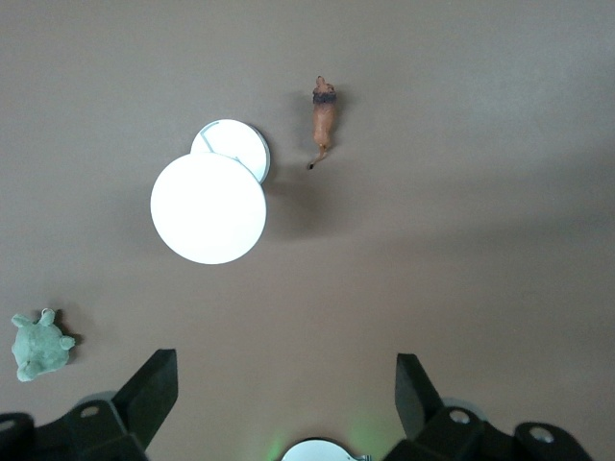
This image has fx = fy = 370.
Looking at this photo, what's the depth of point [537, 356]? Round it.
65 cm
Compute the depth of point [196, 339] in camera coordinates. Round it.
67 cm
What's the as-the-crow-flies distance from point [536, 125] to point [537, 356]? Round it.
39 cm
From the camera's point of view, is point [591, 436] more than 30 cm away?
yep
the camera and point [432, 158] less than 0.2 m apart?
nope
